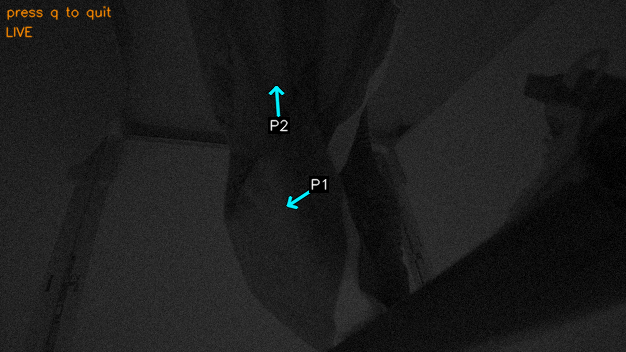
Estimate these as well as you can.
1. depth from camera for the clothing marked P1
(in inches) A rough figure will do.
3 inches
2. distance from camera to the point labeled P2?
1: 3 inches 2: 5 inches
1
